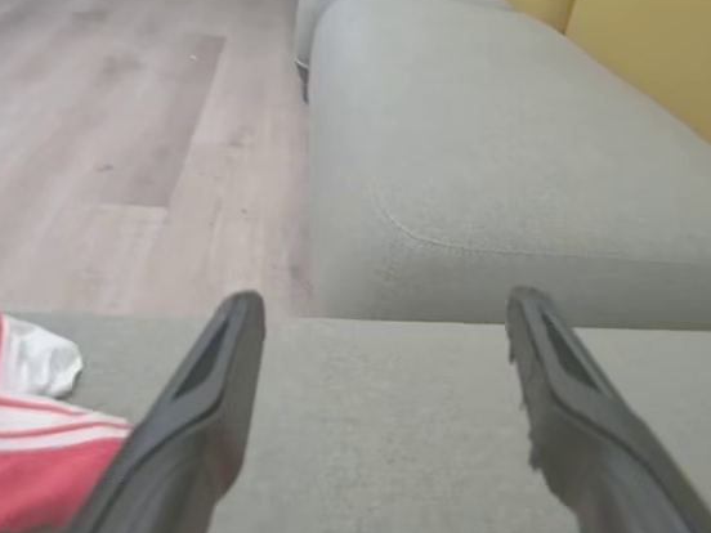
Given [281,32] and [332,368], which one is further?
[281,32]

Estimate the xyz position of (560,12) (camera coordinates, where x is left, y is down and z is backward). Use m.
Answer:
(-0.524, -0.651, -1.569)

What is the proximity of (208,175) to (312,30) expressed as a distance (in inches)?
22.46

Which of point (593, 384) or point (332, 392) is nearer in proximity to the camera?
point (593, 384)

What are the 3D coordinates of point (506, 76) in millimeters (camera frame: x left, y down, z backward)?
(-236, -297, -967)

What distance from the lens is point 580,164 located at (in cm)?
71.3

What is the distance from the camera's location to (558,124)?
80.8 cm

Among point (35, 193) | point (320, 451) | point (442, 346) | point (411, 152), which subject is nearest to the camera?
point (320, 451)

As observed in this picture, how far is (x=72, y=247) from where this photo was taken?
1074 millimetres

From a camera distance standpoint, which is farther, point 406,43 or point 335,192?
point 406,43

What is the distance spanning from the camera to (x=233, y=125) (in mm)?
1600

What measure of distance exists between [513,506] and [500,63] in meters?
0.860

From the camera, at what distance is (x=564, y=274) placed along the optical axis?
1.982 ft

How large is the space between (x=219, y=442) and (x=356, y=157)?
26.72 inches

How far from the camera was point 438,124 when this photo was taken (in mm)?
773

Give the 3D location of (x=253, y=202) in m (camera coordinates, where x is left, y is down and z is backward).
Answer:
(0.208, -0.131, -1.288)

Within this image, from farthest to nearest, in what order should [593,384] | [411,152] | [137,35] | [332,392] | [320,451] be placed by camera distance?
[137,35] → [411,152] → [332,392] → [320,451] → [593,384]

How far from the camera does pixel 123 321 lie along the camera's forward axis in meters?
0.419

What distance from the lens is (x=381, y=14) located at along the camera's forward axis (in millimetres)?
1242

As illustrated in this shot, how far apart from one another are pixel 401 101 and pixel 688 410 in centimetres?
57.4

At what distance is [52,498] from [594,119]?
0.807 m

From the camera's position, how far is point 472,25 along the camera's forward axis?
125.1 cm

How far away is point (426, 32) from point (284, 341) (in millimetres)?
900
